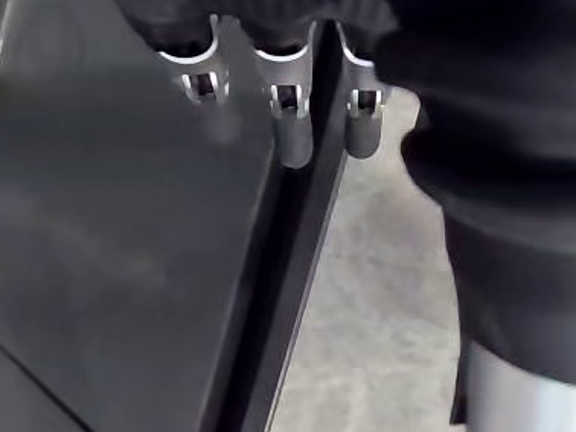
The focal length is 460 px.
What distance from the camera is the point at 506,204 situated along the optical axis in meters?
0.05

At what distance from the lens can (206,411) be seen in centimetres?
23.1

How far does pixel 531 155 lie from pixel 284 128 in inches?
5.21

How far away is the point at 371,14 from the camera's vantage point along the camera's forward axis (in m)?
0.07

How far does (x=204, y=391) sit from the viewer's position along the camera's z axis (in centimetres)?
23.2

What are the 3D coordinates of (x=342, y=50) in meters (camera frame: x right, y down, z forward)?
(0.024, -0.072, 0.198)

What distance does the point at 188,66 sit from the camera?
0.418 feet

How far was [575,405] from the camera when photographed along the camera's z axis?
61 millimetres

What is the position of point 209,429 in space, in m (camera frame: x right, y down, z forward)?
(-0.037, 0.104, 0.231)

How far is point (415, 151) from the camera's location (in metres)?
0.07

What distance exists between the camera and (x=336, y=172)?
7.73 inches

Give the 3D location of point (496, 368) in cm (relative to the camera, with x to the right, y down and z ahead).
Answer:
(3.2, 2.4, 6.8)

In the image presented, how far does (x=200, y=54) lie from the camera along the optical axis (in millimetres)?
121
